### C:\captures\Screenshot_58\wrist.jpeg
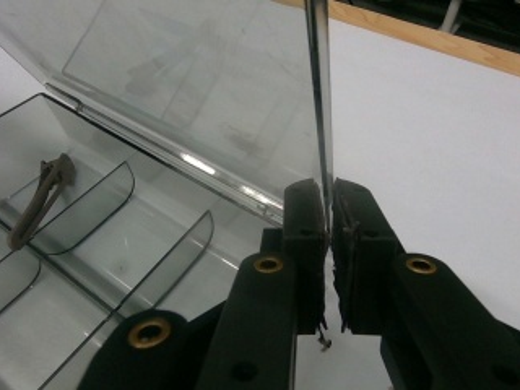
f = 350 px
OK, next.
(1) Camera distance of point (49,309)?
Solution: It's about 17 centimeters away.
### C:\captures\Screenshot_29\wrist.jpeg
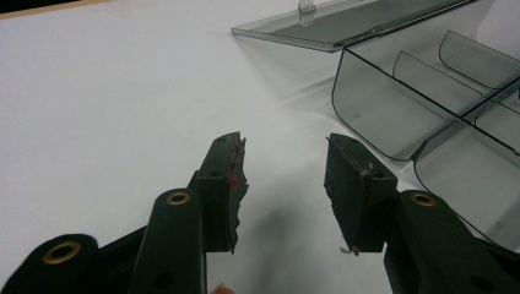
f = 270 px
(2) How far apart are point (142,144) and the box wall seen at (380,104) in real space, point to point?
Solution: approx 13 centimeters
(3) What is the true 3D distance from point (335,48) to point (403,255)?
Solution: Close to 12 centimeters.
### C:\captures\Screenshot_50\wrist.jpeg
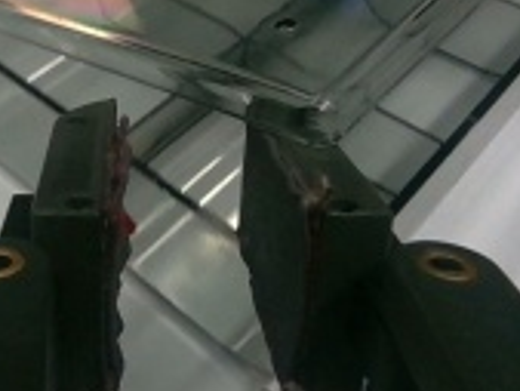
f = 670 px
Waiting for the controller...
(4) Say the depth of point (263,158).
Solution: Its depth is about 10 centimeters.
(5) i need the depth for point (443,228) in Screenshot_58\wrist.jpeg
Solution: That's 19 centimeters.
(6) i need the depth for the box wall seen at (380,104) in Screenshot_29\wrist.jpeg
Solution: It's roughly 14 centimeters from the lens.
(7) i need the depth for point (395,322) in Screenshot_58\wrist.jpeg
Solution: The camera is 7 centimeters from point (395,322) in Screenshot_58\wrist.jpeg.
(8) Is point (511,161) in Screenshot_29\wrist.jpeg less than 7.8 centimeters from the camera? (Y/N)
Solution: N.
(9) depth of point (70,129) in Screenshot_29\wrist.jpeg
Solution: It's 16 centimeters away.
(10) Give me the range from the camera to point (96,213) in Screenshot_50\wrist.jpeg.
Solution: Maybe 7 centimeters.
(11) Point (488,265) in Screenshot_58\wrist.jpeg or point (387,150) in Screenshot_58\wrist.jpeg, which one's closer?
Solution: That's point (488,265) in Screenshot_58\wrist.jpeg.
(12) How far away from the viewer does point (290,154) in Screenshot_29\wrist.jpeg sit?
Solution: About 15 centimeters.
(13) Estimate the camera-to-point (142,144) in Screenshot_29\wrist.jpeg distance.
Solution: I'd say 15 centimeters.
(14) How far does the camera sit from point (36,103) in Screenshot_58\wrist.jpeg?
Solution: Maybe 20 centimeters.
